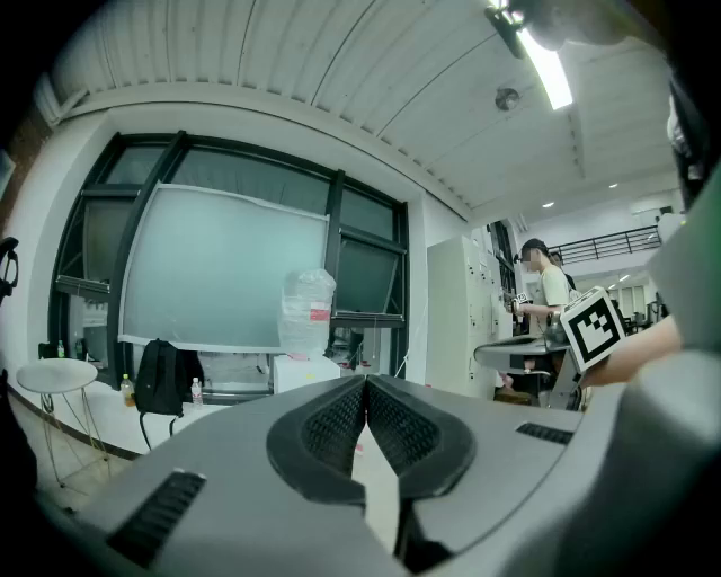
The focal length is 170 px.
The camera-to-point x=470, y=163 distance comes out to 5.2 feet.
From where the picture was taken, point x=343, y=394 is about 0.3 feet away.
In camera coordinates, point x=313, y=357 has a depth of 2.6 feet.
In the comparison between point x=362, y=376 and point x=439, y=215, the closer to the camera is point x=362, y=376.
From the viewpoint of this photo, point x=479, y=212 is 7.7 feet away.
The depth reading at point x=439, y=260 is 5.2 feet.
